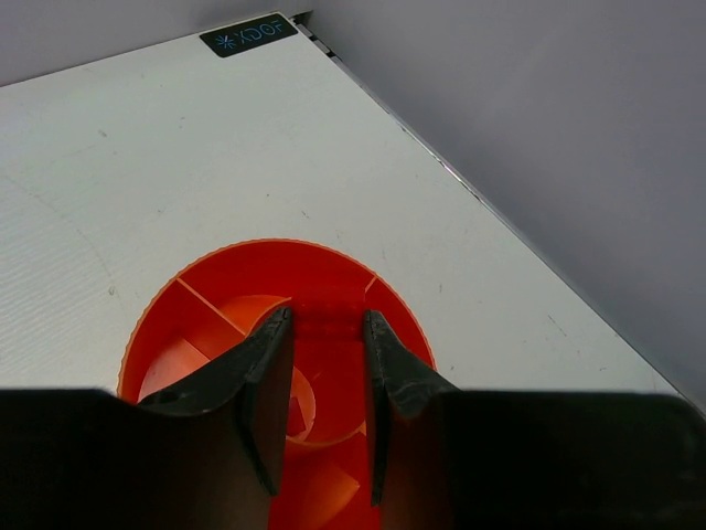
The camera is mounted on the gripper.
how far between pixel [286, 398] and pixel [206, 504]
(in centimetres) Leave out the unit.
5.8

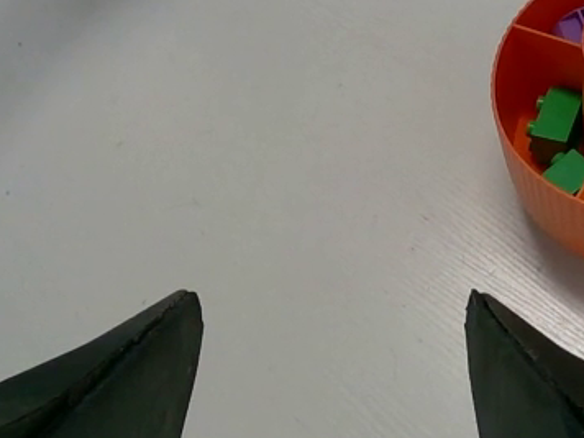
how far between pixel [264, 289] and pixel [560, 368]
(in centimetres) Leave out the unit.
33.3

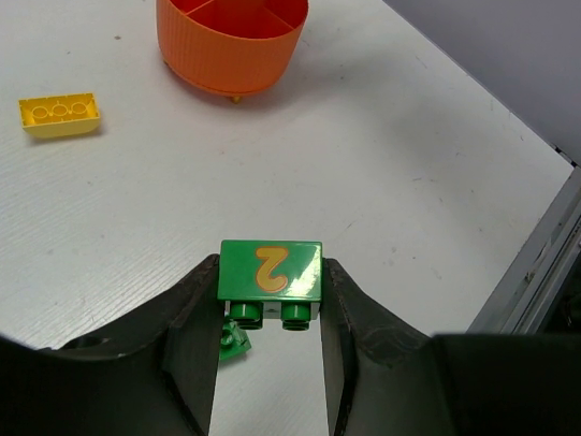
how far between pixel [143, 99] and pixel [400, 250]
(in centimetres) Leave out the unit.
30.9

